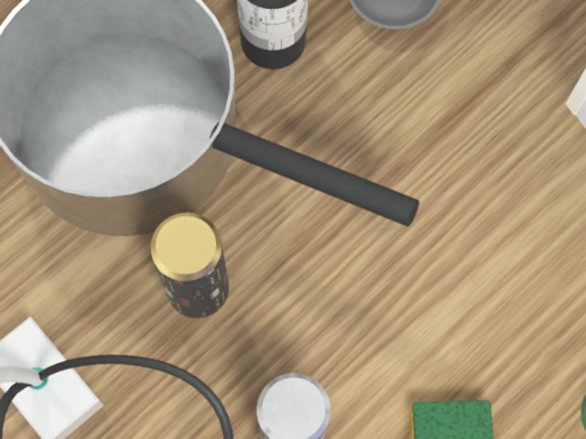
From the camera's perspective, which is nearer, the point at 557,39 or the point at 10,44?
the point at 10,44

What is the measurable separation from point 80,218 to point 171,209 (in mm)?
76

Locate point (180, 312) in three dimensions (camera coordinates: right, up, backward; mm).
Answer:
(-94, -78, -982)

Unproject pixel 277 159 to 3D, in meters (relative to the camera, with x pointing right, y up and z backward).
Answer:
(-0.012, 0.046, -0.905)

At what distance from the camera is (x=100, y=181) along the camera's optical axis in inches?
40.37

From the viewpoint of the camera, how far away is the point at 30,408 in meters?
0.939

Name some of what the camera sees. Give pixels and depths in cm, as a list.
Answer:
- can (190, 264): 86.9 cm

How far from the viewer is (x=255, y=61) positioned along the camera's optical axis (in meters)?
1.059

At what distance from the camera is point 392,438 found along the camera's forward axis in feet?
3.163

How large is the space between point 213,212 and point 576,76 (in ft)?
1.152

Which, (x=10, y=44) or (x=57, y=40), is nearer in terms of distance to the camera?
(x=10, y=44)

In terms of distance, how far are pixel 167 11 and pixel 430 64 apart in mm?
243

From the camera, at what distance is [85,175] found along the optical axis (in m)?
1.027

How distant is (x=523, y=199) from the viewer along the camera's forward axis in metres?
1.028

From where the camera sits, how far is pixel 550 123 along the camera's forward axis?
105.0 centimetres

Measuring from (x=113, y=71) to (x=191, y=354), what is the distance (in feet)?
0.880

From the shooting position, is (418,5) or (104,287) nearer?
(104,287)

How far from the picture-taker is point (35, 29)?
3.259 feet
